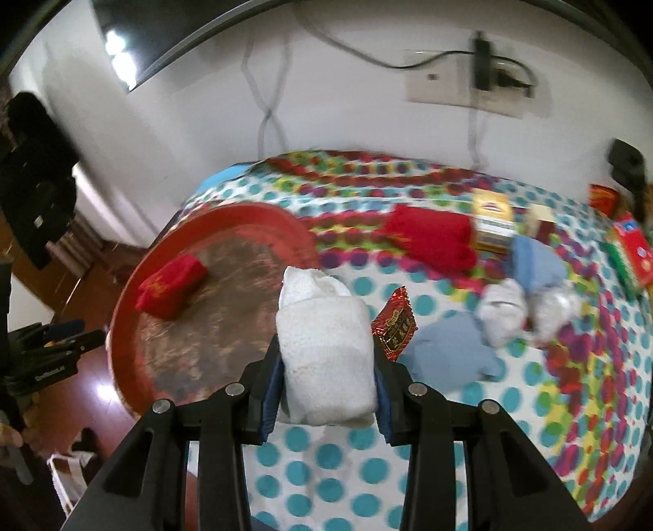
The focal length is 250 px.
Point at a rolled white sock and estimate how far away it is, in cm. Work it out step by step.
Location: (327, 347)
Edge pixels: (280, 346), (373, 344)
Size in pixels = sqrt((373 - 280)**2 + (346 - 344)**2) = 93 px
Real size ~ 3.9 cm
Depth = focal length * real size / size in pixels = 250 * 3.9 / 93 = 10.5 cm
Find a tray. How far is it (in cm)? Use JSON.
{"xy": [224, 313], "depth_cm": 28.4}
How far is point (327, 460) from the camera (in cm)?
17.2
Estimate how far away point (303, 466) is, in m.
0.17
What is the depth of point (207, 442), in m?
0.05
